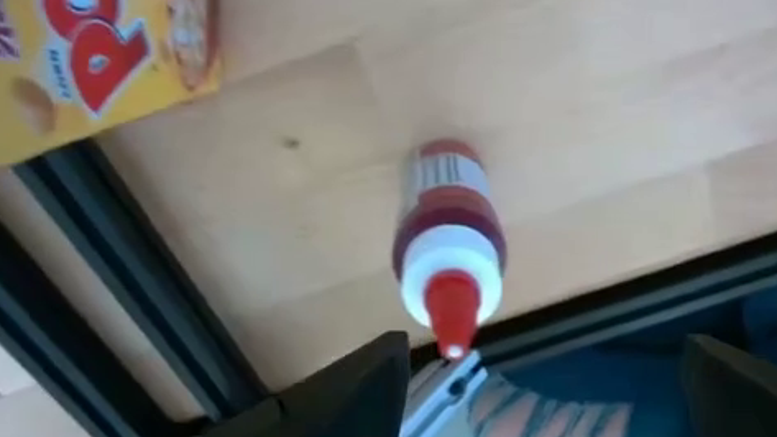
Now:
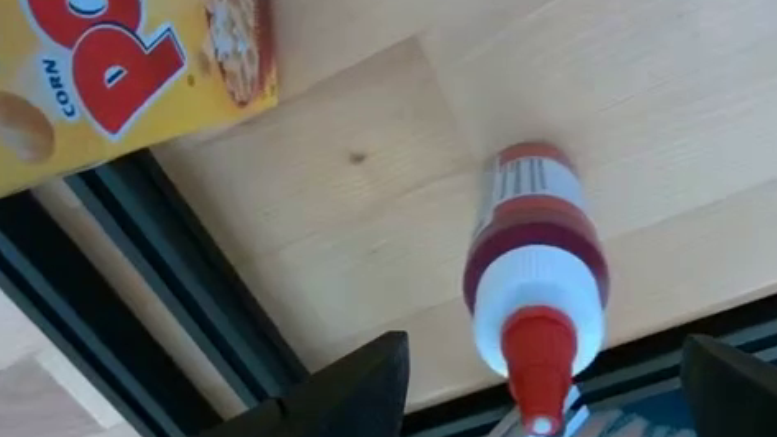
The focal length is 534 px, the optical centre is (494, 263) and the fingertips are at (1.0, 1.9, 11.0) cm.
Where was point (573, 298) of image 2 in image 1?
[480, 265]
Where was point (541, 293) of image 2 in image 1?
[456, 261]
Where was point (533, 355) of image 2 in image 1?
[449, 308]
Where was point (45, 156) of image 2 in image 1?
[49, 131]
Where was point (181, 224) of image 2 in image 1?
[117, 200]
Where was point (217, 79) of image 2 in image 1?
[174, 66]
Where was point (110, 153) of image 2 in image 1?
[93, 129]
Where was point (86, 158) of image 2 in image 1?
[76, 133]
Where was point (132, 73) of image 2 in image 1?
[112, 61]
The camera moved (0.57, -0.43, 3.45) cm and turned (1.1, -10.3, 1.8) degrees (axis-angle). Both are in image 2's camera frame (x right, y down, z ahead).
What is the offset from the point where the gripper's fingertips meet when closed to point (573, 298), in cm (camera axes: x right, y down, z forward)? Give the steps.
Same point in image 1: (480, 265)
Lens distortion: small
Without the rotation = (480, 265) rotated by (-1.1, 10.3, -1.8) degrees = (577, 274)
Parallax in y = 274 − 298 = -24 px
Pixels from centre = 274 − 263 = 11 px
Depth = (focal length × move down − pixels from centre × move ahead) / parallax = (534 × (-0.43) − 11 × 3.45) / (-24) = (-229.62 − 37.95) / (-24) = -267.57 / (-24) = 11.1 cm
Right of the camera = (x − centre x) × depth / focal length = (573 − 494) × 11.1 / 534 = 1.6 cm
Down from the camera = (y − centre y) × depth / focal length = (298 − 263) × 11.1 / 534 = 0.7 cm
From the fingertips = (right, down, depth) − fingertips = (1.6, 0.7, 11.1) − (1.0, 1.9, 11.0) = (0.6, -1.2, 0.1) cm
If I closed now, would that point be between the fingertips? maybe
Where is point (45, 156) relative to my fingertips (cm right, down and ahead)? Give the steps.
Same point in image 1: (49, 131)
Lens distortion: small
Without the rotation = (49, 131) rotated by (-1.1, 10.3, -1.8) degrees = (190, 168)
Parallax in x = 190 − 45 = 145 px
Pixels from centre = 190 − 494 = -304 px
Depth = (focal length × move right − pixels from centre × move ahead) / parallax = (534 × 0.57 − (-304) × 3.45) / 145 = (304.38 − (-1048.8)) / 145 = 1353.18 / 145 = 9.3 cm
Right of the camera ≈ -8.0 cm
Down from the camera ≈ -1.9 cm
From the fingertips = (right, down, depth) − fingertips = (-8.0, -1.9, 9.3) − (1.0, 1.9, 11.0) = (-9.0, -3.8, -1.7) cm
If I closed now, would that point be between the fingertips? no
